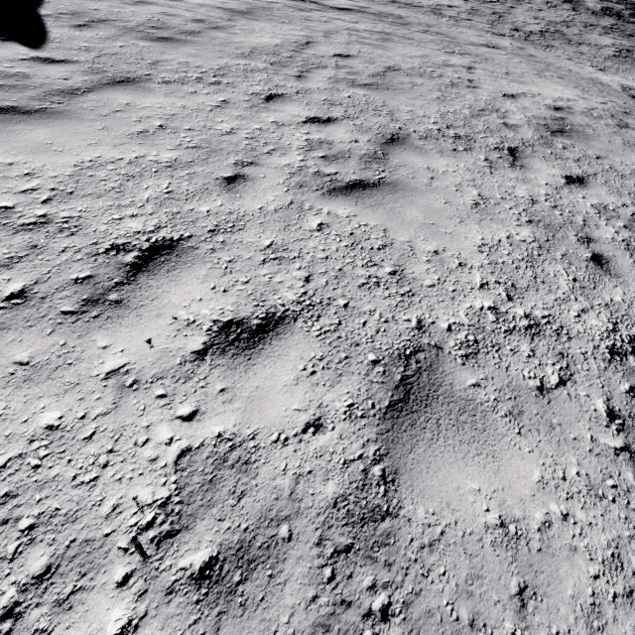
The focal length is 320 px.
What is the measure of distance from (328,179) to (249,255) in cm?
167

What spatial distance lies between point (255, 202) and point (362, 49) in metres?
8.07

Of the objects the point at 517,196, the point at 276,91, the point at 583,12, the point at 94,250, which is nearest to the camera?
the point at 94,250

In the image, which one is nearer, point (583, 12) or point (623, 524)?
point (623, 524)

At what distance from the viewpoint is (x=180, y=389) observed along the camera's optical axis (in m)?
1.84

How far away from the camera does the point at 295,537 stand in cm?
147

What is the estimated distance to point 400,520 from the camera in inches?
62.3

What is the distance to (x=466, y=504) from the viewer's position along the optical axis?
5.52 feet

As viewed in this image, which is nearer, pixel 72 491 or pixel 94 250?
pixel 72 491

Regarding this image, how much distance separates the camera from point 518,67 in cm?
1147

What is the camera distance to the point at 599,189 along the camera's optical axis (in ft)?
16.3

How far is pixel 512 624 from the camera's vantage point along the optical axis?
141 centimetres

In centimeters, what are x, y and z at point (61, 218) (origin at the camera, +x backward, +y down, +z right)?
(-260, -81, -210)

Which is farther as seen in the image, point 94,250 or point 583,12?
point 583,12

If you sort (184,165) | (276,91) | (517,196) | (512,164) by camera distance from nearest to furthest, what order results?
(184,165) → (517,196) → (512,164) → (276,91)

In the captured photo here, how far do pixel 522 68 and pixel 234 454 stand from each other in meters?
15.9

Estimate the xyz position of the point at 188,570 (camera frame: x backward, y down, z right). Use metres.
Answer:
(-1.34, 1.07, -0.55)

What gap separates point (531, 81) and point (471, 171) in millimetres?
8448

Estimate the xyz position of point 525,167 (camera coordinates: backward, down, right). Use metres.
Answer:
(-5.02, -2.37, 3.28)

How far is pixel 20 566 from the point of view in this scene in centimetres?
127

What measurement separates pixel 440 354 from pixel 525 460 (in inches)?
31.3

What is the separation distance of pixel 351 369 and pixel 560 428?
1420mm

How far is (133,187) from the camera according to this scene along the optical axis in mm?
3027
